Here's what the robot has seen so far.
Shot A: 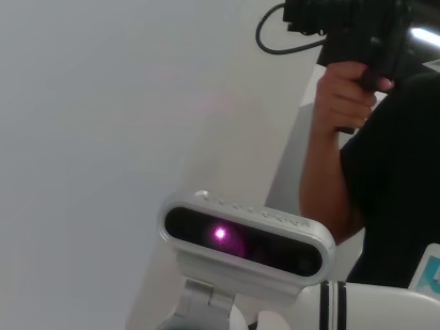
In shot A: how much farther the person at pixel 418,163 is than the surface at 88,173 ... 18 cm.
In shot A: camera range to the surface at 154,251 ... 69 cm.
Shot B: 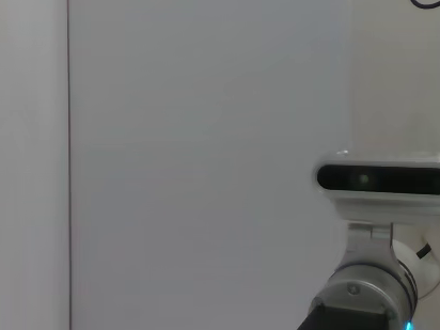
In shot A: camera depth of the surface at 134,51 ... 69 cm.
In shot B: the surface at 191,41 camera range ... 86 cm.
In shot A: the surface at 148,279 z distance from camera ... 69 cm.
